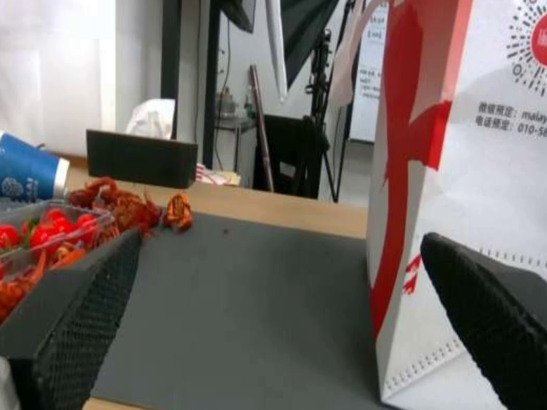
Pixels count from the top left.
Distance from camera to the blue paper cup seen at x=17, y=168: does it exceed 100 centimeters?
no
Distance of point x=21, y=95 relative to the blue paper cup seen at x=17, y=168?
46.0 centimeters
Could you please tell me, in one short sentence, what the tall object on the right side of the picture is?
It is a white and red paper bag with printed text on it.
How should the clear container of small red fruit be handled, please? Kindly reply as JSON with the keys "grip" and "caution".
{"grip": "hold gently by the sides and keep level", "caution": "avoid squeezing, as the contents could be crushed or spill"}
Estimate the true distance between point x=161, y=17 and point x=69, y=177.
49.5 centimeters
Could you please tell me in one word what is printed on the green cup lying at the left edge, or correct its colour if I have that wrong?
Blue
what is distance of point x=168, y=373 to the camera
24.3 centimeters
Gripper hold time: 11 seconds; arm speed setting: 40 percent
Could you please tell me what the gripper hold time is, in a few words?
11 seconds
